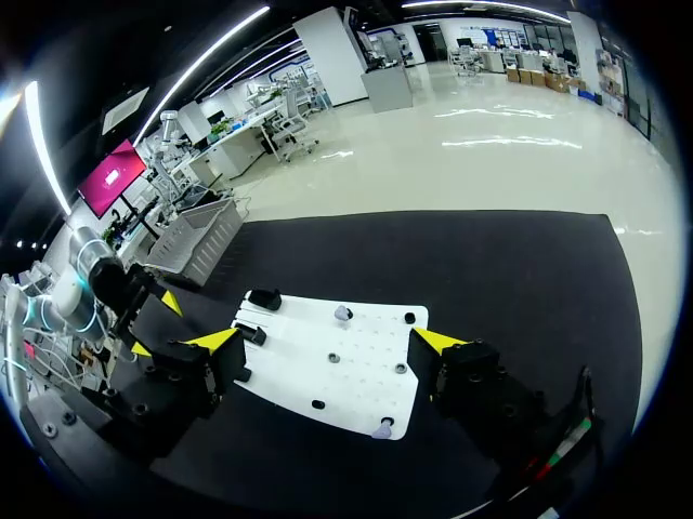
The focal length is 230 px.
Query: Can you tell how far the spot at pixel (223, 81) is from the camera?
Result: About 4487 mm.
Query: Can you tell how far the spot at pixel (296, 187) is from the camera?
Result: About 2396 mm.
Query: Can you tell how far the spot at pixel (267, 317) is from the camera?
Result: About 332 mm.
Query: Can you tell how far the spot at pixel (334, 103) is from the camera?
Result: About 4434 mm.
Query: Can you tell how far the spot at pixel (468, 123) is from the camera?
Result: About 2084 mm.
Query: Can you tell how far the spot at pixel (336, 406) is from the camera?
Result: About 212 mm.
